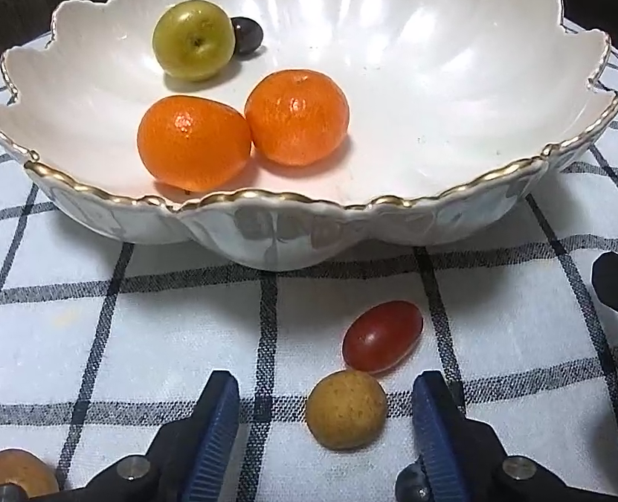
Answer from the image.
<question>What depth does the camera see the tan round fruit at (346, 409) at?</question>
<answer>The depth of the tan round fruit at (346, 409) is 4.6 in.</answer>
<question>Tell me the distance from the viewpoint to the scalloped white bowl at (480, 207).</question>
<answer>Looking through the camera, the scalloped white bowl at (480, 207) is about 4.5 in away.</answer>
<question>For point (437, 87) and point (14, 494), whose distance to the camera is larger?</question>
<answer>Between point (437, 87) and point (14, 494), the more distant from the lens is point (437, 87).</answer>
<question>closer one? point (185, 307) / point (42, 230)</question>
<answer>Weighing point (185, 307) against point (42, 230) for camera distance, the nearer is point (185, 307).</answer>
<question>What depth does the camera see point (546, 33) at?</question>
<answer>Measured from the camera, point (546, 33) is 7.7 in away.</answer>
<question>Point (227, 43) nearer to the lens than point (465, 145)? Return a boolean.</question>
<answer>False</answer>
